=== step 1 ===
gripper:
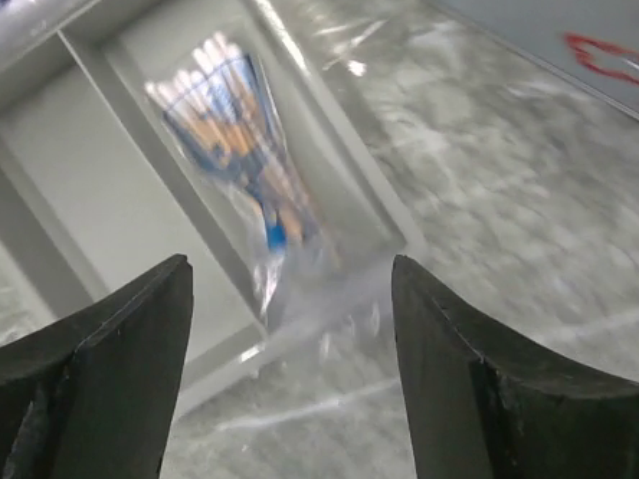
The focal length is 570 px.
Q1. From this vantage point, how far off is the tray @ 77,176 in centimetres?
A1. 24.4

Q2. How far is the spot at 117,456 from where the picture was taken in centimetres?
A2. 9.6

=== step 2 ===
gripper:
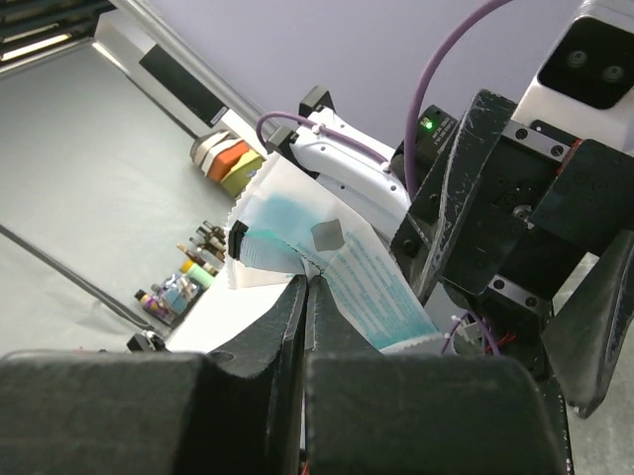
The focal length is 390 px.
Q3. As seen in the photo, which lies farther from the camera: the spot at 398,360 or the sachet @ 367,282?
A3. sachet @ 367,282

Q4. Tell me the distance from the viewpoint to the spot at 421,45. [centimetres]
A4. 56.6

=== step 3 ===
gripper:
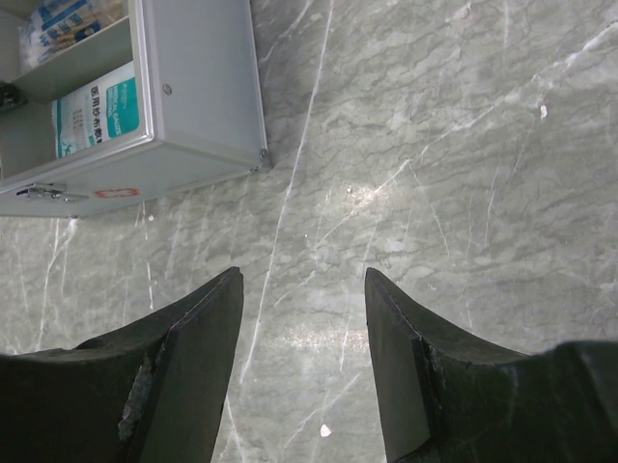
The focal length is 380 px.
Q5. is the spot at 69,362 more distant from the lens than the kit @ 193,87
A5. no

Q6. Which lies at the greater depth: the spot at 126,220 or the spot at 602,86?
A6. spot at 126,220

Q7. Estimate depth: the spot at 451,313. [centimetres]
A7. 24.7

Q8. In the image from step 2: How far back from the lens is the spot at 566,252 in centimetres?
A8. 21.4

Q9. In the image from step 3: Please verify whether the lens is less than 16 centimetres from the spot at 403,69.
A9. no

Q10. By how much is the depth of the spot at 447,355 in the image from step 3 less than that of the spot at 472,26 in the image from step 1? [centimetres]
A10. 16.5

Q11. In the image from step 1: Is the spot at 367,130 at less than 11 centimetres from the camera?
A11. no

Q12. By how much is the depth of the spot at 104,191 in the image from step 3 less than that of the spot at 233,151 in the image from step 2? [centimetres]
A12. 225.5

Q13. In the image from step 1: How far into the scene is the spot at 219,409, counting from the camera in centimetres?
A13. 26.5

